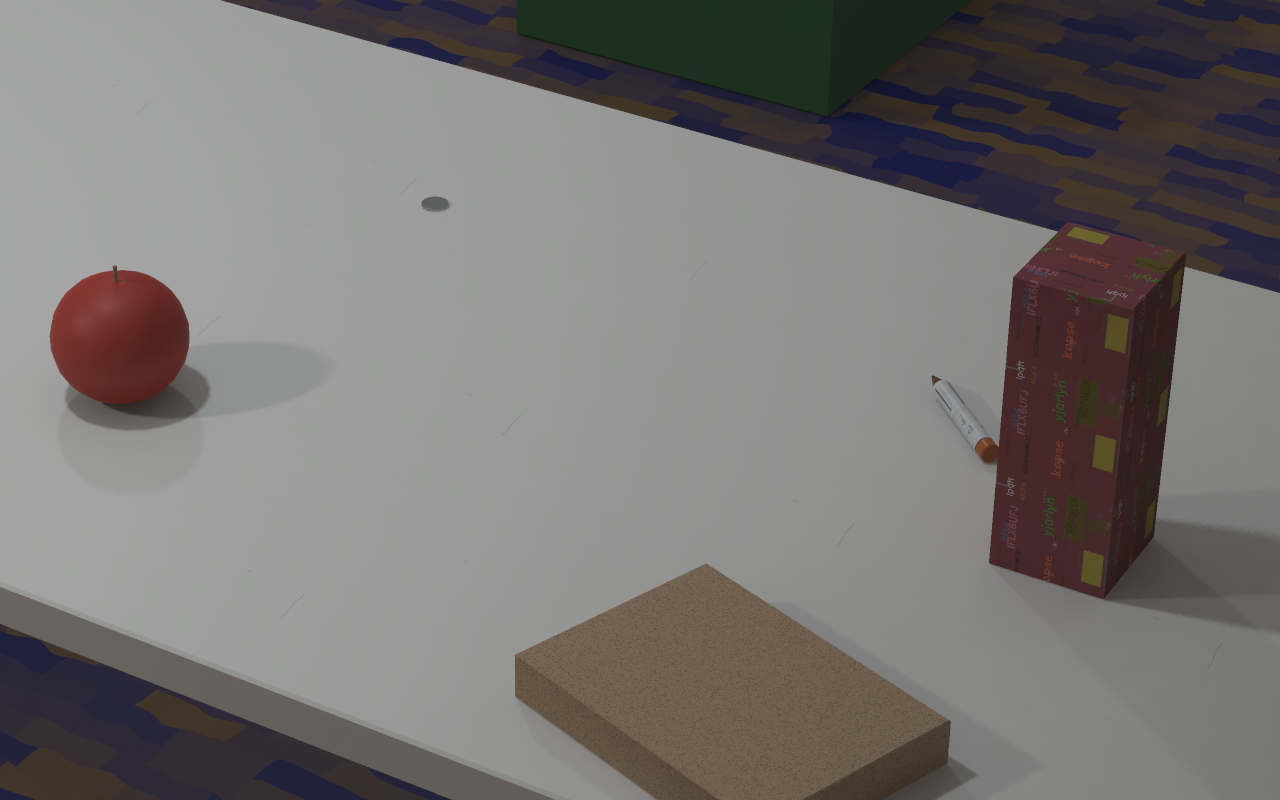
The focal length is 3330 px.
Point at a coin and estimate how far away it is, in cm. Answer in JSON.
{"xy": [434, 204], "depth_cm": 224.0}
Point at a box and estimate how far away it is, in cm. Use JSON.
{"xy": [1085, 407], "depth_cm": 180.1}
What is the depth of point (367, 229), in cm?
221.2
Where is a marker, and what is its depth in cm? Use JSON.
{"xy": [965, 419], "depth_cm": 199.5}
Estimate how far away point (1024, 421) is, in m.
1.825
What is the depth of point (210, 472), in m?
1.952
